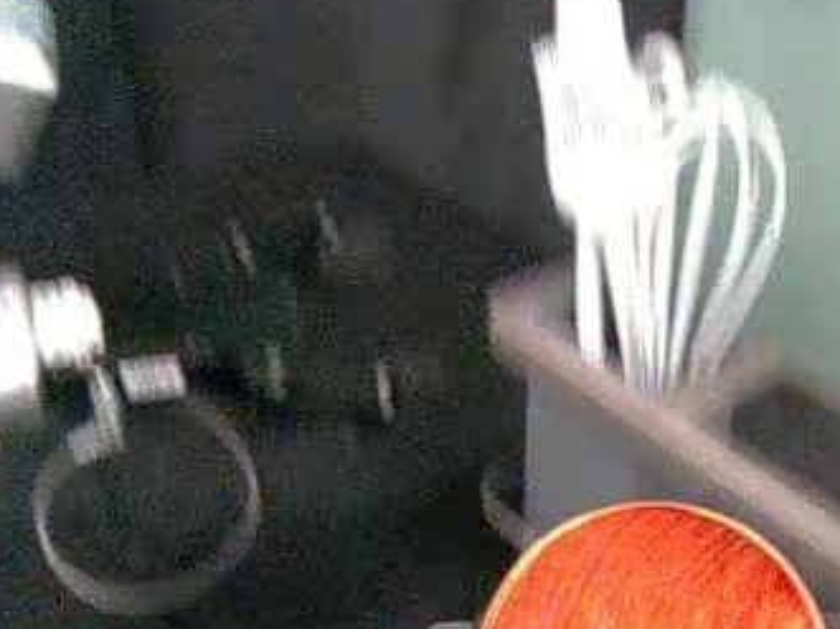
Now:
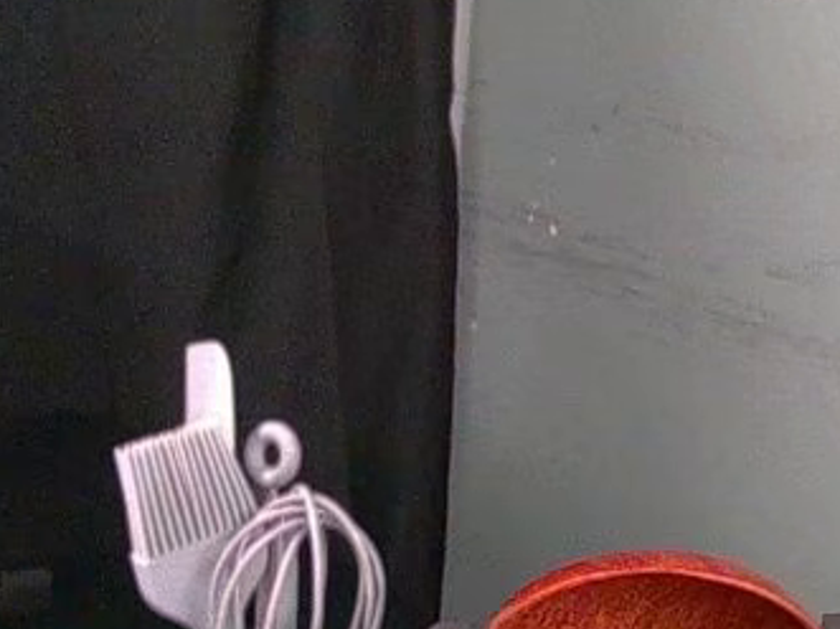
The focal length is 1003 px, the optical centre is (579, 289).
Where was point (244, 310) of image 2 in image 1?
[477, 39]
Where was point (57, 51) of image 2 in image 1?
out of view
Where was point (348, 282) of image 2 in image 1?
hidden
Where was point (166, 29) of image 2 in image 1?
out of view
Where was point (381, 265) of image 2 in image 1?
out of view
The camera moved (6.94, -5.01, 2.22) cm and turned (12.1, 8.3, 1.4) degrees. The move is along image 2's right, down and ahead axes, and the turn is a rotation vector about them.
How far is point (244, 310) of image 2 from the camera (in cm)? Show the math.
Match in image 1: (477, 39)
Lens distortion: small
Corrected for the turn = (477, 39) rotated by (-12.1, -8.3, -1.4) degrees = (328, 257)
Disparity in x = 328 − 244 = 84 px
Pixels from centre = 328 − 579 = -251 px
Depth = (focal length × move right − pixels from centre × move ahead) / disparity = (1003 × 6.94 − (-251) × 2.22) / 84 = (6960.82 − (-557.22)) / 84 = 7518.04 / 84 = 89.5 cm
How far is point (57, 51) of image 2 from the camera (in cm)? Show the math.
Match in image 1: out of view, so can't triangulate
Depth ≈ 73.7 cm
